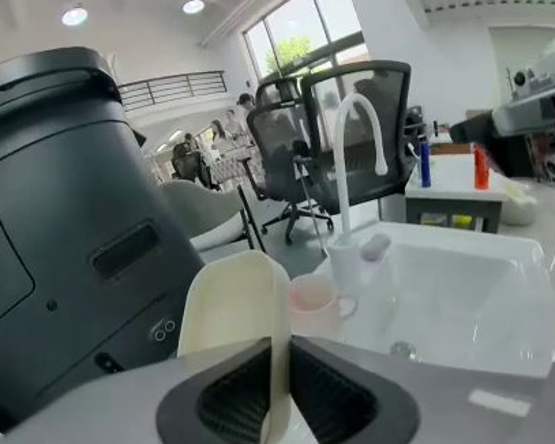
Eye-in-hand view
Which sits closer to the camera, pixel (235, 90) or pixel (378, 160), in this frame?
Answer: That's pixel (378, 160).
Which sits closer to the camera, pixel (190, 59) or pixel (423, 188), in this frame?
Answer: That's pixel (423, 188).
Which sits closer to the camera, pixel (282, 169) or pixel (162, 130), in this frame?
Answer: That's pixel (282, 169).
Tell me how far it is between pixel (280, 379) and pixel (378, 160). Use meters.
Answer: They're about 0.48 m apart.
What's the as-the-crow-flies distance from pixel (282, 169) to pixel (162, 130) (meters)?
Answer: ~5.13 m
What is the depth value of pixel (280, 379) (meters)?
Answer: 0.09 m from the camera.
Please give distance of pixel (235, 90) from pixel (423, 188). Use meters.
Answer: Looks like 6.82 m.
